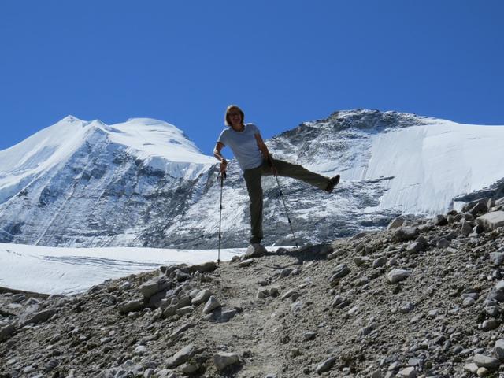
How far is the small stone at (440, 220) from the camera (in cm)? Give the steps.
Edges: (432, 220), (447, 220)
Actual size: about 21.2 cm
Size in pixels = 447 - 432 = 15 px
Focal length: about 650 px
Depth = focal length * actual size / size in pixels = 650 * 21.2 / 15 = 918.7 cm
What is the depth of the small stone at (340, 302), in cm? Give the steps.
Edges: (331, 302), (349, 301)
Actual size: about 22.2 cm
Size in pixels = sqrt((349 - 331)^2 + (302 - 301)^2) = 18 px
Depth = focal length * actual size / size in pixels = 650 * 22.2 / 18 = 801.7 cm
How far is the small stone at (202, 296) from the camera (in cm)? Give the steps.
Edges: (209, 289), (194, 305)
Actual size: about 31.2 cm
Size in pixels = sqrt((209 - 194)^2 + (305 - 289)^2) = 22 px
Depth = focal length * actual size / size in pixels = 650 * 31.2 / 22 = 921.8 cm
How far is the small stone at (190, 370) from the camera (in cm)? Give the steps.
Edges: (180, 368), (199, 368)
Actual size: about 21.2 cm
Size in pixels = 199 - 180 = 19 px
Depth = focal length * actual size / size in pixels = 650 * 21.2 / 19 = 725.3 cm
